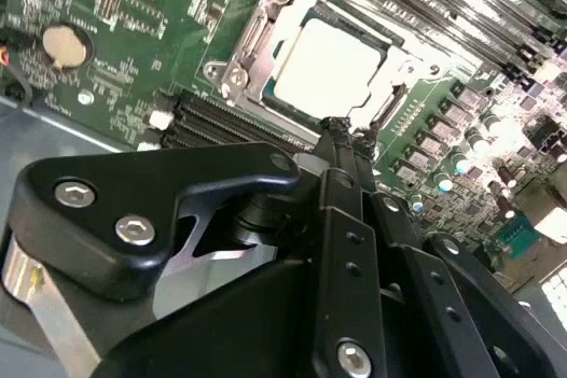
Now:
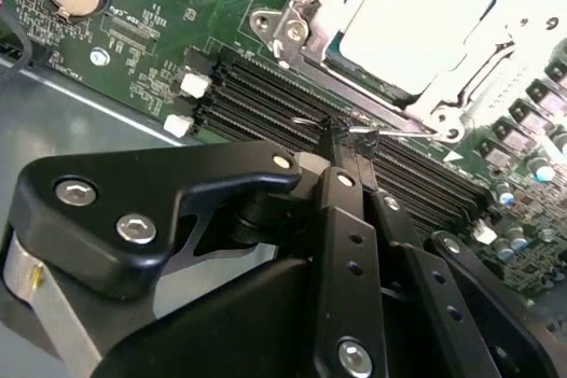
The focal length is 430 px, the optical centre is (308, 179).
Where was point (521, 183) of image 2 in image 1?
[431, 194]
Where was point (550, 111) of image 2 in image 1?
[442, 136]
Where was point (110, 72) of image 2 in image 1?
[94, 109]
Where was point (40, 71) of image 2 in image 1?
[38, 110]
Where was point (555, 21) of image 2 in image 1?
[437, 68]
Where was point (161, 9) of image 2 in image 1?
[134, 61]
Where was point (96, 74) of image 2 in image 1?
[82, 111]
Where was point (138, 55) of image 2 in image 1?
[116, 96]
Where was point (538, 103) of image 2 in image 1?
[431, 130]
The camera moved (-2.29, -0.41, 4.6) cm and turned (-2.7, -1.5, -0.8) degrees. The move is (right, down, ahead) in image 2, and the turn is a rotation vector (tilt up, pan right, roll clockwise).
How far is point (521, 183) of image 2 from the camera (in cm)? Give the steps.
Match in image 1: (431, 194)
Lens distortion: small
With the camera's turn undone = (431, 194) rotated by (2.7, 1.5, 0.8) degrees = (443, 176)
Disparity in x = 443 - 521 = -78 px
Pixels from centre = 443 - 308 = 135 px
Depth = (focal length * move right - pixels from centre * move ahead) / disparity = (430 * (-2.29) - 135 * 4.6) / (-78) = (-984.7 - 621) / (-78) = -1605.7 / (-78) = 20.6 cm
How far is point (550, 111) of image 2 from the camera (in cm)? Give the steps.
Match in image 1: (442, 136)
Lens distortion: small
With the camera's turn undone = (442, 136) rotated by (2.7, 1.5, 0.8) degrees = (456, 117)
Disparity in x = 456 - 550 = -94 px
Pixels from centre = 456 - 308 = 148 px
Depth = (focal length * move right - pixels from centre * move ahead) / disparity = (430 * (-2.29) - 148 * 4.6) / (-94) = (-984.7 - 680.8) / (-94) = -1665.5 / (-94) = 17.7 cm
